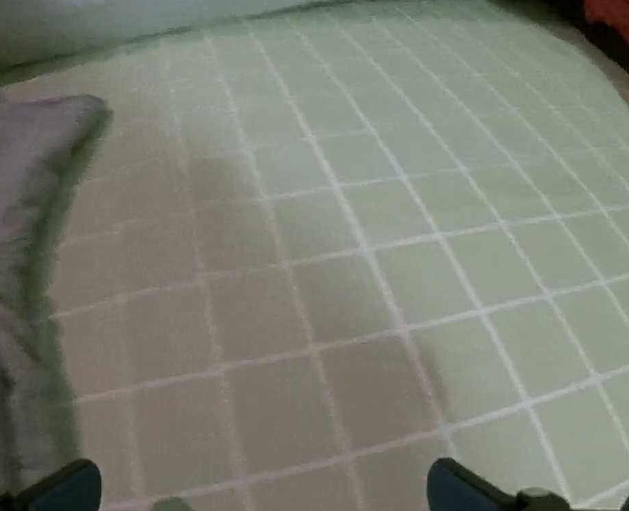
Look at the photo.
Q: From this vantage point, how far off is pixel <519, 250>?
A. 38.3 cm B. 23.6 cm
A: B
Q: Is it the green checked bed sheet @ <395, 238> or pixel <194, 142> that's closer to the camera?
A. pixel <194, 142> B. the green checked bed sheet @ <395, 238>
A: B
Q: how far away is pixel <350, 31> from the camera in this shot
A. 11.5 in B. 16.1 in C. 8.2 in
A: B
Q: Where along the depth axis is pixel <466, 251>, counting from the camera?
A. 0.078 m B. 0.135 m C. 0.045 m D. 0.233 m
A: D
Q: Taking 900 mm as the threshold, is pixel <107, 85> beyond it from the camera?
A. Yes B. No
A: B
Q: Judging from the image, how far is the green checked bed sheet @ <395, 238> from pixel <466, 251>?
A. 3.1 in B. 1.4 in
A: B
